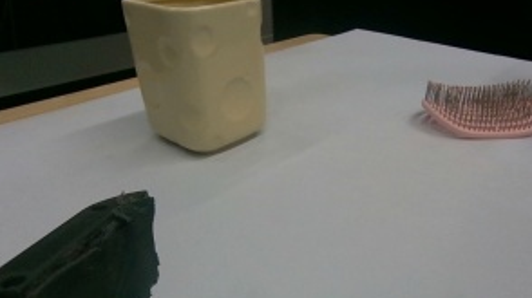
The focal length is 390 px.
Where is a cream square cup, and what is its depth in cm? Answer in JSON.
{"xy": [192, 26], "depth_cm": 25.7}
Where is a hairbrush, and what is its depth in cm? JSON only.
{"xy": [503, 109], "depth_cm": 36.7}
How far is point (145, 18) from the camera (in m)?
0.27
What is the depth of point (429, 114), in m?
0.37
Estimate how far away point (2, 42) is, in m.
1.40
